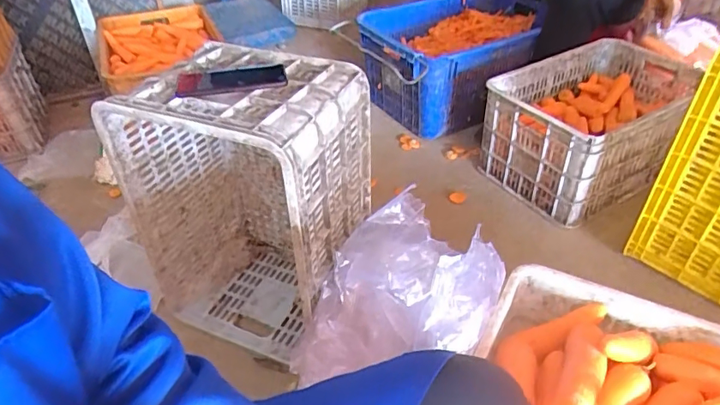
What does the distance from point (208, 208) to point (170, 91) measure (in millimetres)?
321

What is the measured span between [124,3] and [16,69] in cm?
49.1

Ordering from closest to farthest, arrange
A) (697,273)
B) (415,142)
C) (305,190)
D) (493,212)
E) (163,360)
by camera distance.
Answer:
(163,360), (305,190), (697,273), (493,212), (415,142)

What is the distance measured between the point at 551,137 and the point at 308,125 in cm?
68.8

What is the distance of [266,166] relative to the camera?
1068mm

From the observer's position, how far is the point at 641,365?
684 millimetres

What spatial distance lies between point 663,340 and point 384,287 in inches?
16.40

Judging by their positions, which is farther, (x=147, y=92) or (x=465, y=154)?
(x=465, y=154)

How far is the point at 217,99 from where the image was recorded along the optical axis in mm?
777

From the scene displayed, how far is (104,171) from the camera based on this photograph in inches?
57.35

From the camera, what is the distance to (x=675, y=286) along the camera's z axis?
111.6 cm

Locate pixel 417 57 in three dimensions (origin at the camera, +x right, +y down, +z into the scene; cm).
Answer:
(16.2, -40.7, 142.3)

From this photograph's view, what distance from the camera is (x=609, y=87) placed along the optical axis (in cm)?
153.8

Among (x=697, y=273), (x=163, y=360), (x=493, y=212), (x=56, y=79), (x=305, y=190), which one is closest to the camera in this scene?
(x=163, y=360)

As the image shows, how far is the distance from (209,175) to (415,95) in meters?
0.708

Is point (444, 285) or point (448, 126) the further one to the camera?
point (448, 126)

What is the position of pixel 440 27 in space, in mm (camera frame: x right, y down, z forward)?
(272, -595, 1725)

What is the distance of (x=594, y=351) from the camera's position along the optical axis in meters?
0.661

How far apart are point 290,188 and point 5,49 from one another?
138.0 cm

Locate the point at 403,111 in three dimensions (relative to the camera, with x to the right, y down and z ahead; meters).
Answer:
(0.139, -0.293, 1.631)

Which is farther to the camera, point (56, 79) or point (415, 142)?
point (56, 79)

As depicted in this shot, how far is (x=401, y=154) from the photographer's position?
63.31 inches

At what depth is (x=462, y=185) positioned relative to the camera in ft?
4.720
